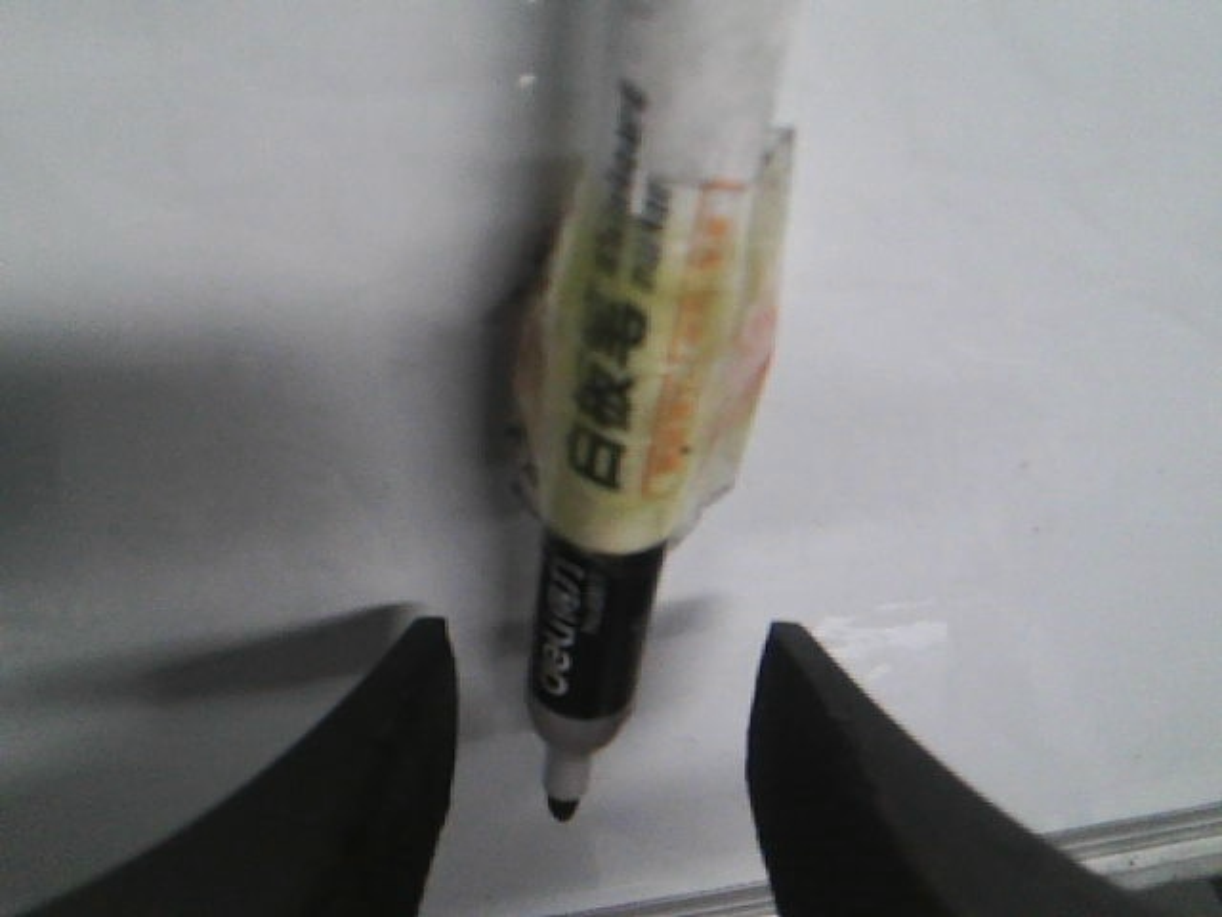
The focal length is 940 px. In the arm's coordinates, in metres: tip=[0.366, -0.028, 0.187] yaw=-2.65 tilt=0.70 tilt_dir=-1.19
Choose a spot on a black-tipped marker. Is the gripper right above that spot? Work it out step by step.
Black-tipped marker: pixel (594, 648)
Going straight down, the gripper lands at: (609, 687)
Offset right in the picture ~ -0.003 m
Offset up in the picture ~ 0.004 m
Picture right, in the arm's axes = (cos(yaw), sin(yaw)) = (cos(-2.65), sin(-2.65)) = (-0.882, -0.472)
Picture up, in the arm's axes = (-sin(yaw), cos(yaw)) = (0.472, -0.882)
Move = offset right * picture right + offset up * picture up = -0.003 * (-0.882, -0.472) + 0.004 * (0.472, -0.882) = (0.005, -0.002) m
Target = tip + move = (0.366, -0.028) + (0.005, -0.002) = (0.371, -0.030) m
Distance to move = sqrt(0.005**2 + (-0.002)**2) = 0.005 m
Lined up (within 0.02 m)? 0.005 < 0.02, so yes
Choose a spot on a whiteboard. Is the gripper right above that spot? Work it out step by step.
Whiteboard: pixel (993, 342)
Going straight down, the gripper lands at: (609, 687)
Offset right in the picture ~ 0.047 m
Offset up in the picture ~ 0.043 m
Picture right, in the arm's axes = (cos(yaw), sin(yaw)) = (cos(-2.65), sin(-2.65)) = (-0.882, -0.472)
Picture up, in the arm's axes = (-sin(yaw), cos(yaw)) = (0.472, -0.882)
Move = offset right * picture right + offset up * picture up = 0.047 * (-0.882, -0.472) + 0.043 * (0.472, -0.882) = (-0.021, -0.060) m
Target = tip + move = (0.366, -0.028) + (-0.021, -0.060) = (0.345, -0.088) m
Distance to move = sqrt((-0.021)**2 + (-0.060)**2) = 0.064 m
Lined up (within 0.02 m)? 0.064 >= 0.02, so no
